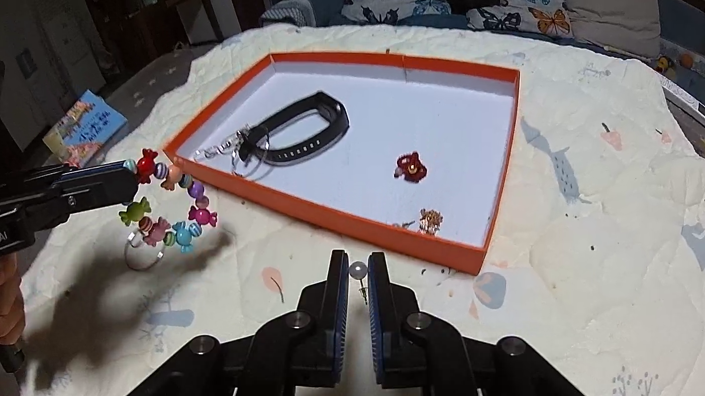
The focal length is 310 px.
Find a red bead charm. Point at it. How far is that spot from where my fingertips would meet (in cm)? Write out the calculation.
Where the fingertips would meet: at (357, 262), depth ≈ 12.9 cm
Red bead charm: at (408, 164), depth ≈ 21.5 cm
Forward = object depth - fingertip depth = 21.5 - 12.9 = 8.6 cm
Right of the fingertips ≈ 3.6 cm
Down from the fingertips ≈ -4.5 cm
Distance = √(forward² + right² + down²) = √(8.6² + 3.6² + (-4.5)²) = 10.4 cm
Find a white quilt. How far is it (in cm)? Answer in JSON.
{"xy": [609, 264], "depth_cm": 13.9}
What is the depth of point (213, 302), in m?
0.174
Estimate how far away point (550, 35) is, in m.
1.127
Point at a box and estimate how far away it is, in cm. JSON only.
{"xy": [449, 110], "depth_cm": 26.1}
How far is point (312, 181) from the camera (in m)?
0.233
